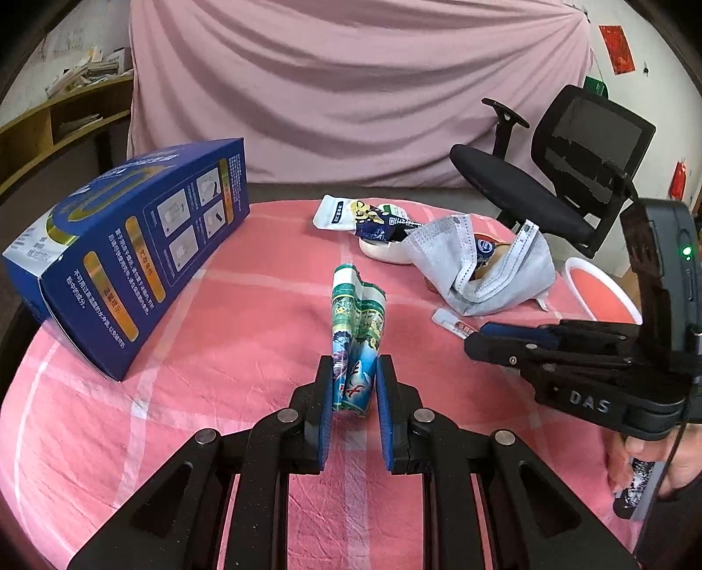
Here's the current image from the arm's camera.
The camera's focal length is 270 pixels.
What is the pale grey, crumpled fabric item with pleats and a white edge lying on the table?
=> It looks like a disposable face mask.
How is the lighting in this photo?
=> The scene is evenly and fairly brightly lit, with only soft shadows.
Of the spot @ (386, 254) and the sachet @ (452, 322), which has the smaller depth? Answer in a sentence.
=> Of the spot @ (386, 254) and the sachet @ (452, 322), nearest the camera position is the sachet.
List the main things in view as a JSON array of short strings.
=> ["blue box", "green and blue wrapper", "white and dark blue packet", "face mask", "black office chair", "pink tablecloth", "pink curtain", "black gripper in the foreground", "second black gripper", "hand", "wooden shelf", "red fire extinguisher"]
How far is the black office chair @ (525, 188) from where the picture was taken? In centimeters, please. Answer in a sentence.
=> As far as I can tell, the black office chair @ (525, 188) is 55.8 cm from the camera.
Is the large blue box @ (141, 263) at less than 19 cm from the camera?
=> Yes
